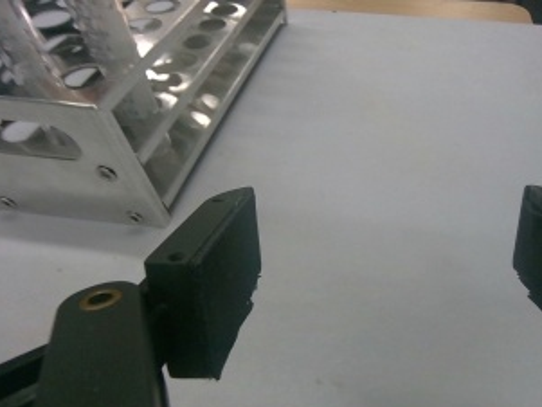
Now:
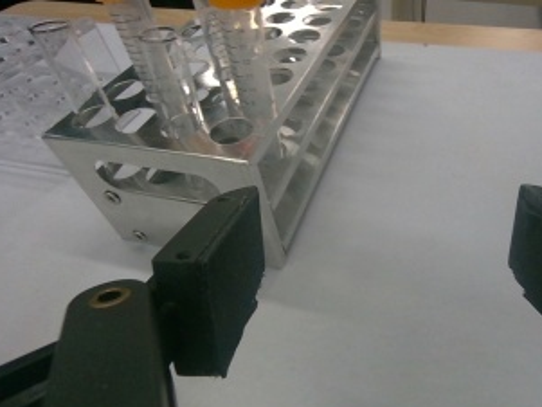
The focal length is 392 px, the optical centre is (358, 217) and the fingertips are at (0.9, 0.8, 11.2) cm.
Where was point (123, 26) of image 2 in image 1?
out of view
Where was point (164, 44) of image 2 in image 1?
out of view
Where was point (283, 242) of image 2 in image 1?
[164, 199]
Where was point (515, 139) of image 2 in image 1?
[416, 101]
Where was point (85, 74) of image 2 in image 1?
out of view
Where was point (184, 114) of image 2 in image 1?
[32, 61]
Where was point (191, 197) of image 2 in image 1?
[50, 152]
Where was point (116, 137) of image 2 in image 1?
out of view
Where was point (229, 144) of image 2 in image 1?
[78, 89]
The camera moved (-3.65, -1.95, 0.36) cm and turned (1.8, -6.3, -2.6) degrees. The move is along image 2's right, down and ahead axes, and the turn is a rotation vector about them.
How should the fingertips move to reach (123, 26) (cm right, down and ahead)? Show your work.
Match in image 1: out of view, so can't triangulate
Depth ≈ 16.1 cm
Right of the camera ≈ -9.8 cm
Down from the camera ≈ -8.0 cm
Offset = (right, down, depth) − fingertips = (-9.8, -8.0, 16.1) − (0.9, 0.8, 11.2) = (-10.7, -8.8, 4.9) cm
Is that point where the fingertips would close? no
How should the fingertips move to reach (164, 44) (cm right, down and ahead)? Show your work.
Match in image 1: out of view, so can't triangulate
Depth ≈ 16.9 cm
Right of the camera = (x − centre x) × depth ÷ focal length = (164 − 358) × 16.9 ÷ 392 = -8.4 cm
Down from the camera = (y − centre y) × depth ÷ focal length = (44 − 217) × 16.9 ÷ 392 = -7.5 cm
Offset = (right, down, depth) − fingertips = (-8.4, -7.5, 16.9) − (0.9, 0.8, 11.2) = (-9.3, -8.3, 5.7) cm
Is that point where the fingertips would close? no
